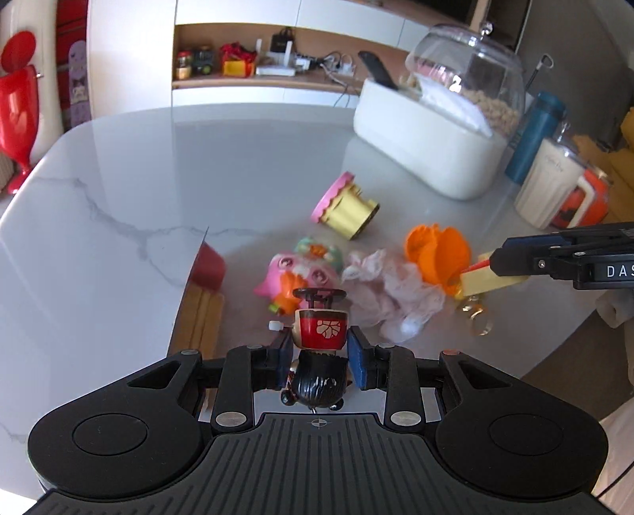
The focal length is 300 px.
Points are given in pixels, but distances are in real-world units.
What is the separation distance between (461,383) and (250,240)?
22.3 centimetres

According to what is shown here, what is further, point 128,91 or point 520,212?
point 128,91

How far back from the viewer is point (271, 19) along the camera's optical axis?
3.134 feet

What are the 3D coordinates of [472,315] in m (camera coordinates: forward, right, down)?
(0.248, 0.142, 0.047)

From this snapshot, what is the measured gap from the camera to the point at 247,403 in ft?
0.224

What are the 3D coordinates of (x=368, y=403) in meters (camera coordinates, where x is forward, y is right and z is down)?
(0.182, 0.032, 0.092)

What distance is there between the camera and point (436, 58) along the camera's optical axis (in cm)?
40.8

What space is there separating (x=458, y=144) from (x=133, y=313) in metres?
0.384

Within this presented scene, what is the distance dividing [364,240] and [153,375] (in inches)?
9.53

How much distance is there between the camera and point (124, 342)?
173 millimetres

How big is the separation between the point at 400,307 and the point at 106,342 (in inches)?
8.29

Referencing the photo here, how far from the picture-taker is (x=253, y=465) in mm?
47

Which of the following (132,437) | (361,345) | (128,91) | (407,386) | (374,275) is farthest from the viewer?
(128,91)

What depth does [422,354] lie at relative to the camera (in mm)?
216

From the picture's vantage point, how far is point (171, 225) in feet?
0.842

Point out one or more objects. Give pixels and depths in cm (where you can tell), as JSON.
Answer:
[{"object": "blue bottle", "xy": [535, 134], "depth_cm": 43.3}, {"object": "pink pig toy", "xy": [291, 277], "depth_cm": 18.3}, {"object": "keychain", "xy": [481, 279]}, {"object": "white bin", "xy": [423, 139], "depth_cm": 34.9}, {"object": "pink-lidded yellow tub", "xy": [345, 206], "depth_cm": 25.0}, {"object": "orange toy", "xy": [438, 252], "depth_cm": 22.7}]

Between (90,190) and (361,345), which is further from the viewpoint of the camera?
(90,190)

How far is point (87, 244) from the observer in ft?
0.720
